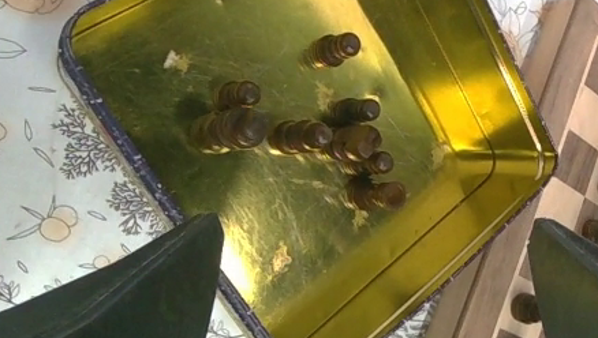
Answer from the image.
nearer to lens (the surface at [597, 265] / the surface at [434, 196]): The surface at [597, 265].
the surface at [251, 141] z-depth: 23.4 cm.
the surface at [104, 146] depth from viewpoint: 25.6 cm.
